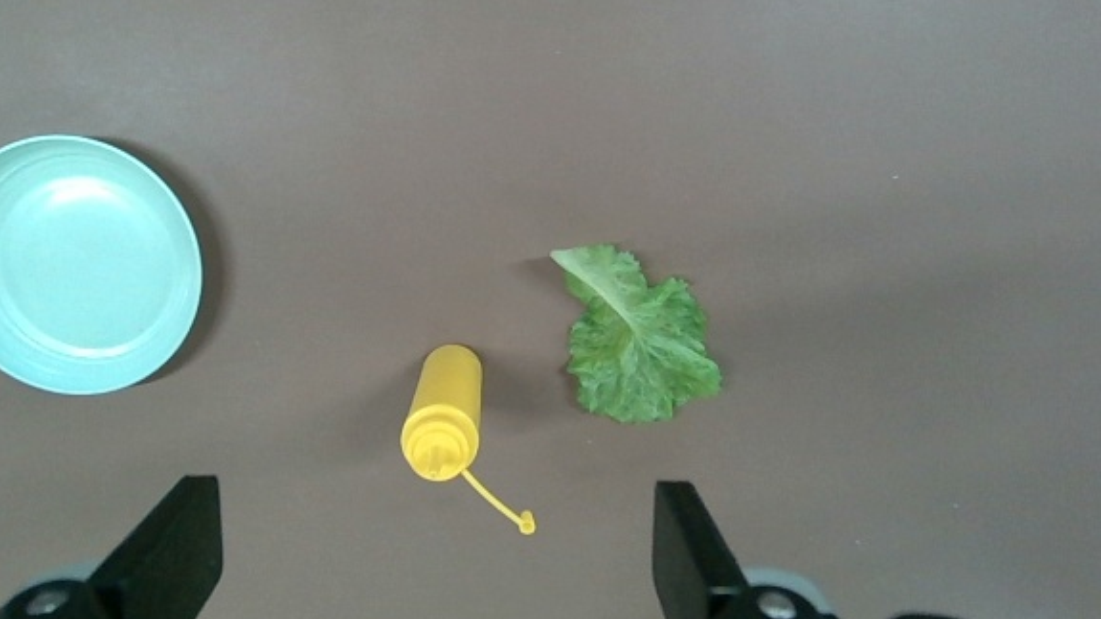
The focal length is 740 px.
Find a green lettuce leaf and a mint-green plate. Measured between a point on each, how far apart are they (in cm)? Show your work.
Green lettuce leaf: at (638, 361), depth ≈ 57.1 cm
Mint-green plate: at (69, 263), depth ≈ 57.2 cm
Gap across the image ≈ 44.7 cm
Depth gap = 57.2 - 57.1 = 0.1 cm
Straight-line distance = sqrt(gap across the image^2 + depth gap^2) = sqrt(44.7^2 + 0.1^2) = 44.7 cm
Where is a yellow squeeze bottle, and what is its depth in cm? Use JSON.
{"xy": [439, 437], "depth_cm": 44.1}
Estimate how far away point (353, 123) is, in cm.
56.2
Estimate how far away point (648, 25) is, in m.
0.55
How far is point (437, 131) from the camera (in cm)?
56.3
